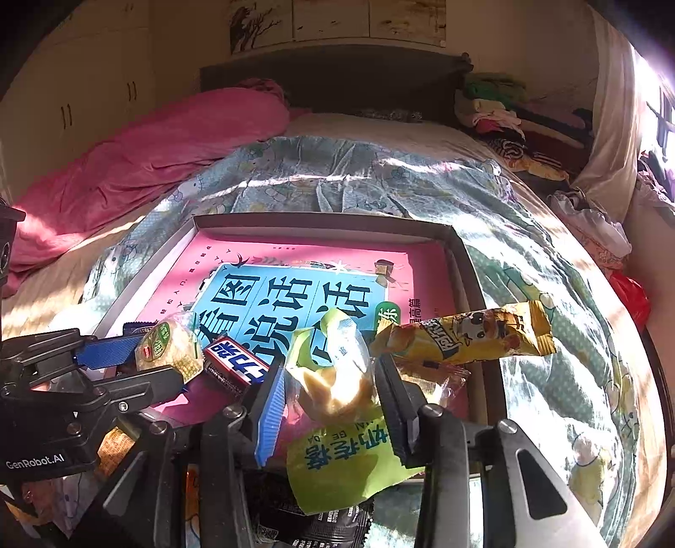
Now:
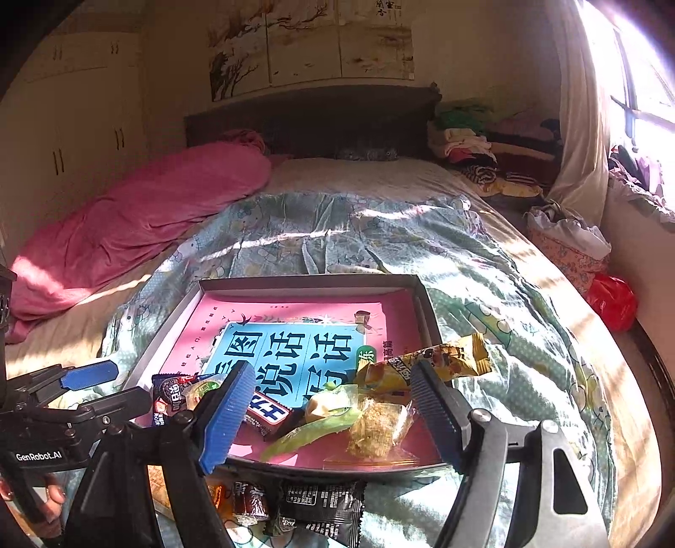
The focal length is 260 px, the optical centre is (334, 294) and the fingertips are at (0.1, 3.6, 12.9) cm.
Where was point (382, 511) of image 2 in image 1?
[394, 523]
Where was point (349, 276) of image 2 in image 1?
[370, 218]
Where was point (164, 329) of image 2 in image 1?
[146, 268]
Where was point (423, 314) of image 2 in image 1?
[459, 272]
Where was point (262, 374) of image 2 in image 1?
[253, 328]
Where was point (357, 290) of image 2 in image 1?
[380, 235]
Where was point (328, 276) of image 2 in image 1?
[346, 216]
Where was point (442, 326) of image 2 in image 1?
[481, 288]
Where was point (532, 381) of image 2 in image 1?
[574, 370]
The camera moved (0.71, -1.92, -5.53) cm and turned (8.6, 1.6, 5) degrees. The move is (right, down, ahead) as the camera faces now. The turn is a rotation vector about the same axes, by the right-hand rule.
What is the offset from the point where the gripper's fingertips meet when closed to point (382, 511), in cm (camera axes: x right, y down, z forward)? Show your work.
Same point in image 1: (394, 523)
Lens distortion: noticeable, but triangulation still works here
Without the rotation = (394, 523) rotated by (-8.6, -1.6, -5) degrees = (420, 594)
Parallax in y = 594 - 511 = 83 px
Pixels from centre = 594 - 294 = 300 px
Depth = (focal length × move down - pixels from centre × move ahead) / parallax = (260 × (-1.92) - 300 × (-5.53)) / 83 = (-499.2 - (-1659)) / 83 = 1159.8 / 83 = 14.0 cm
Right of the camera ≈ 3.5 cm
Down from the camera ≈ 16.1 cm
From the fingertips = (right, down, depth) - fingertips = (3.5, 16.1, 14.0) - (0.1, 3.6, 12.9) = (3.4, 12.5, 1.1) cm
Would closing now pinch that exact spot? no
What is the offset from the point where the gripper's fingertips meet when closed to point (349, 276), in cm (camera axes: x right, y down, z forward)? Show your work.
Same point in image 1: (370, 218)
Lens distortion: too large to triangulate
Depth ≈ 32.1 cm
Right of the camera = (x - centre x) × depth / focal length = (349 - 334) × 32.1 / 260 = 1.9 cm
Down from the camera = (y - centre y) × depth / focal length = (276 - 294) × 32.1 / 260 = -2.2 cm
From the fingertips = (right, down, depth) - fingertips = (1.9, -2.2, 32.1) - (0.1, 3.6, 12.9) = (1.8, -5.8, 19.2) cm
Would closing now pinch that exact spot? no
